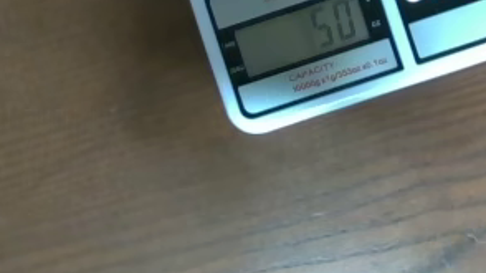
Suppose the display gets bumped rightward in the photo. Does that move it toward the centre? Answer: No
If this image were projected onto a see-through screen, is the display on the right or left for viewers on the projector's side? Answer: Right
